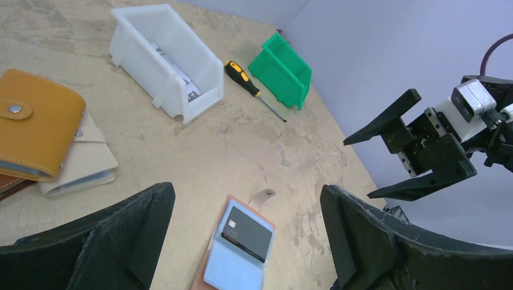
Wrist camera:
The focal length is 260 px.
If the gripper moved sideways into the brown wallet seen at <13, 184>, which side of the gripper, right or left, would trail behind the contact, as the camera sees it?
right
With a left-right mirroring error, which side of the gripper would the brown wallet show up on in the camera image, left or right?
right
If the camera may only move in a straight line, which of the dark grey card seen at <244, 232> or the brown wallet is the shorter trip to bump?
the brown wallet
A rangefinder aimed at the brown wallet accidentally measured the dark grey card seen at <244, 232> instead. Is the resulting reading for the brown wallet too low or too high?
too high
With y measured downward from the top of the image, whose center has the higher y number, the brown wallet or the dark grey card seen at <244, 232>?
the dark grey card
